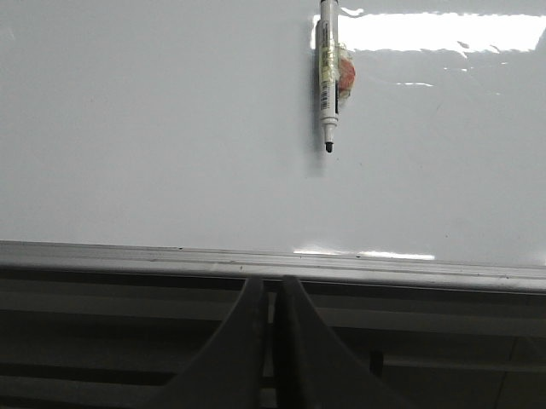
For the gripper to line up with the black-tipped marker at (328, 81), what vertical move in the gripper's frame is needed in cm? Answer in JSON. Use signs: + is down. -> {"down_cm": -3.4}
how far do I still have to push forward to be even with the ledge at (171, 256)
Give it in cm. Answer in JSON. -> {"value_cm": 18.4}
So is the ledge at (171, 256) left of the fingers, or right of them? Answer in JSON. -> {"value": "left"}
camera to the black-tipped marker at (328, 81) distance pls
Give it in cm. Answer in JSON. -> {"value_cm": 33.2}
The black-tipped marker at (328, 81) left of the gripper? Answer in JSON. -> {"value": false}
